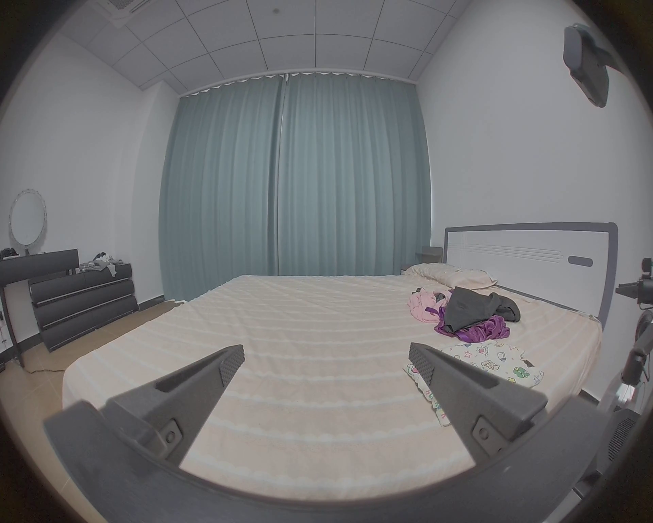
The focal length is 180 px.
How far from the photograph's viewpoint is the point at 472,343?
38.7cm

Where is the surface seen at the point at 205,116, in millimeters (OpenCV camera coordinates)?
(-1514, -1831, 1553)

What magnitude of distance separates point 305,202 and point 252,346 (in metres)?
1.524

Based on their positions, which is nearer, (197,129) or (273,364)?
(273,364)

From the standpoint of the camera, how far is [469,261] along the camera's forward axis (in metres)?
1.232

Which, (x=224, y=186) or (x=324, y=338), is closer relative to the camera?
(x=324, y=338)

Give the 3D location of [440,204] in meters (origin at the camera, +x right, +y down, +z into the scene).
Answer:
(1.235, -0.608, 1.635)

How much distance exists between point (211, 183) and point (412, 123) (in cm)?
248.9

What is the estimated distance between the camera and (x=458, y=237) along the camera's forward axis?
137.7 centimetres

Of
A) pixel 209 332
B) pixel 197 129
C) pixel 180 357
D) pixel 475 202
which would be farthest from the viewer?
pixel 197 129

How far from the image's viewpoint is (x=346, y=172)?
171.3 centimetres

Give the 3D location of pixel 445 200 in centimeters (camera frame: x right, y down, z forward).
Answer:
(123.6, -62.8, 155.1)

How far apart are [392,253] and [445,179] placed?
3.217 ft

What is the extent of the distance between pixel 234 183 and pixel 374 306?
5.959ft

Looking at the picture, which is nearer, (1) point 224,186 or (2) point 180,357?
(2) point 180,357

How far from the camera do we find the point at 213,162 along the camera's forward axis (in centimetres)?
163.2

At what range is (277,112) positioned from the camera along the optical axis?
1609 millimetres

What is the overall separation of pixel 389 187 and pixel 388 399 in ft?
6.240

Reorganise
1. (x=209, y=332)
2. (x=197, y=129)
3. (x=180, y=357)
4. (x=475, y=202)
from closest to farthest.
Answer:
(x=180, y=357) → (x=209, y=332) → (x=475, y=202) → (x=197, y=129)

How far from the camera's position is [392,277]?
147.1 centimetres

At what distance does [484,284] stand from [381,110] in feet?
6.942

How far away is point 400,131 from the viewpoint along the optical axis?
5.565 feet

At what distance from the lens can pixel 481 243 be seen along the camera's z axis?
1100 millimetres
